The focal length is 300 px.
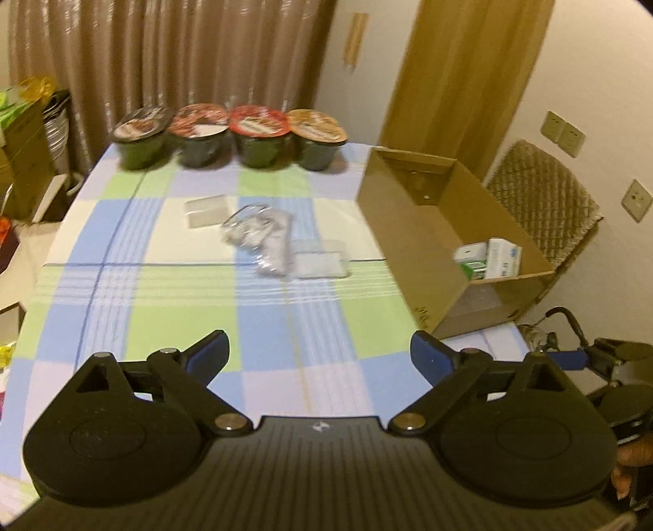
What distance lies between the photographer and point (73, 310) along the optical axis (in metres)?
0.314

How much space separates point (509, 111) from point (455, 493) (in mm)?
1173

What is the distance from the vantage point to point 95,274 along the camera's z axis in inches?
14.38

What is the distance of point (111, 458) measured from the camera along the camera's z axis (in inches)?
1.56

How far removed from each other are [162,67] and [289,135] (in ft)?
3.525

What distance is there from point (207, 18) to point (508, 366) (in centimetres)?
161.9

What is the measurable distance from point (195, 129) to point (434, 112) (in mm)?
677

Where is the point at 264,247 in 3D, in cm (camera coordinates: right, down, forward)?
(-8.6, -2.1, 45.9)

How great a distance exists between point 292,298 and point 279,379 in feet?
0.403

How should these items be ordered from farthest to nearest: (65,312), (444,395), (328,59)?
(328,59), (65,312), (444,395)

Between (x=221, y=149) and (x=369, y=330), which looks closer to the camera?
(x=369, y=330)

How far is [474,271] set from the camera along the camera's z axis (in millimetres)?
426

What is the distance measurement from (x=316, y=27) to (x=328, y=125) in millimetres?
966

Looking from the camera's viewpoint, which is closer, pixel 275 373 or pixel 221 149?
pixel 275 373

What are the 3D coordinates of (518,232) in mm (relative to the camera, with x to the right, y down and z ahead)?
(342, -50, 446)

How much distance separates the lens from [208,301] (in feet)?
1.267

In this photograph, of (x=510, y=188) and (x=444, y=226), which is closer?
(x=444, y=226)

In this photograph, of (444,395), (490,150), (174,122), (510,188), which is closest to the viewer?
(444,395)

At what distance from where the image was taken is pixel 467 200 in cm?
56.9

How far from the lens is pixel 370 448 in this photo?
0.052 metres

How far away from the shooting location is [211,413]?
0.063 m

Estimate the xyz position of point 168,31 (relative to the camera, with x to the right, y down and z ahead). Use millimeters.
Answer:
(-711, -1071, 983)

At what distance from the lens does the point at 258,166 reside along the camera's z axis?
0.633 meters
